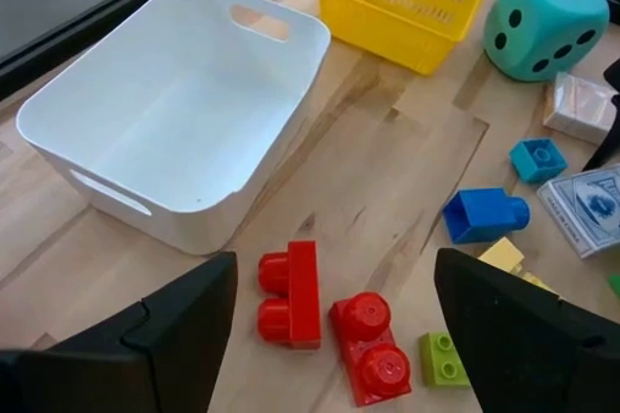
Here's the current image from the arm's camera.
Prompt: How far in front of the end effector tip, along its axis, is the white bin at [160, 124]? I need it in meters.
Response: 0.241 meters

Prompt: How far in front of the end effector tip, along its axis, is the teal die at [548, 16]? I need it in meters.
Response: 0.303 meters

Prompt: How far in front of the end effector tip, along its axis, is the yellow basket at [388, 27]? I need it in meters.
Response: 0.315 meters

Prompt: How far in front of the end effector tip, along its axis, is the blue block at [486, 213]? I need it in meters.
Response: 0.174 meters

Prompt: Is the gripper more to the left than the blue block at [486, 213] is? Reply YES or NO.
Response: YES

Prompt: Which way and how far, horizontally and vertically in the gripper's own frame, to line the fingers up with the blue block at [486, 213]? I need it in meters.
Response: Right: 0.126 meters; down: 0.055 meters

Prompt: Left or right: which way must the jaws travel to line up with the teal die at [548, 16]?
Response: Right

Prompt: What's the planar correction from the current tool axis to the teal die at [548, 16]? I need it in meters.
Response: Right: 0.218 meters; up: 0.089 meters

